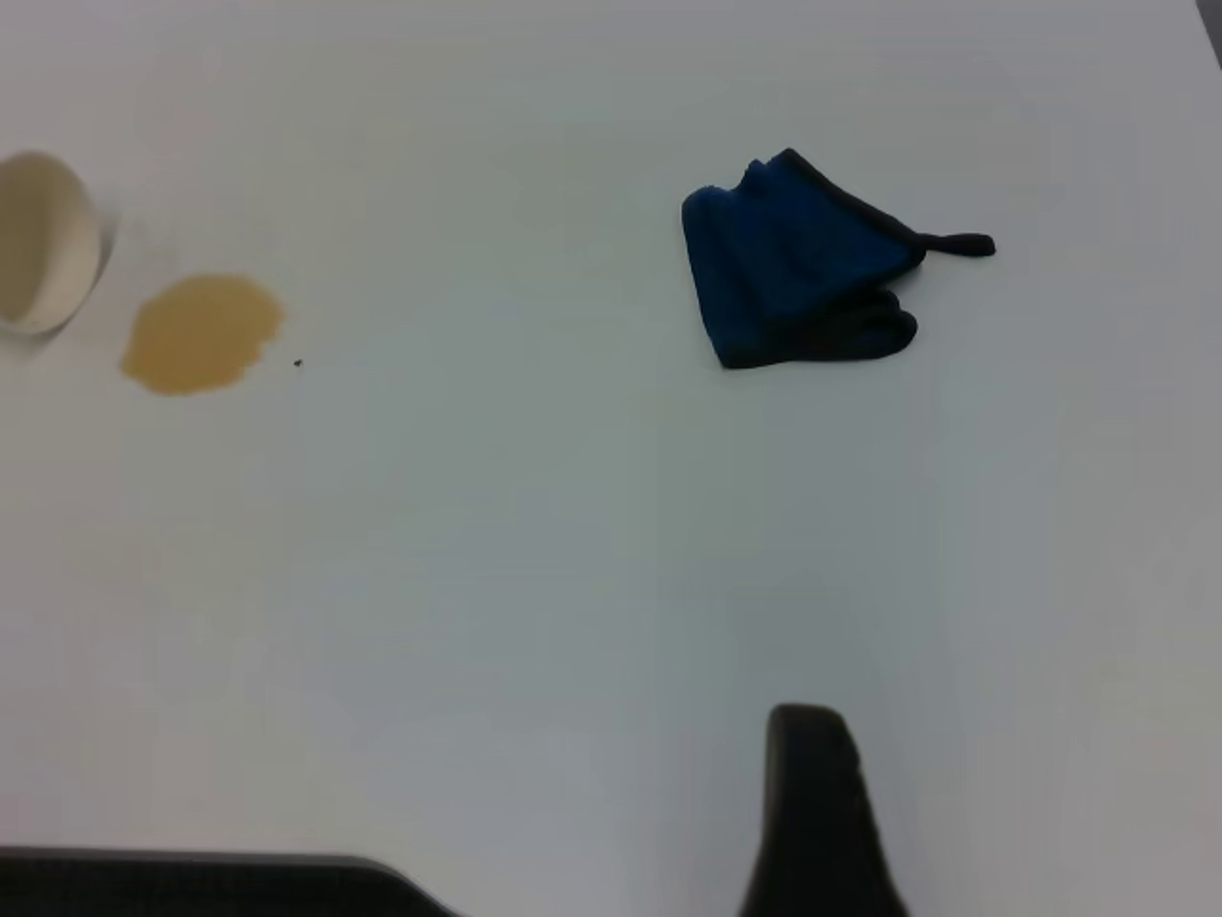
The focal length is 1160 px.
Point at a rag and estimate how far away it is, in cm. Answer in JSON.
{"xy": [793, 287], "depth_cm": 59.5}
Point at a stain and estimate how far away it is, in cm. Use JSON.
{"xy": [201, 335], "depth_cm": 61.1}
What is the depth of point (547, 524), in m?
0.541
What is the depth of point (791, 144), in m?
0.672
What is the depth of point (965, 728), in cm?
47.8
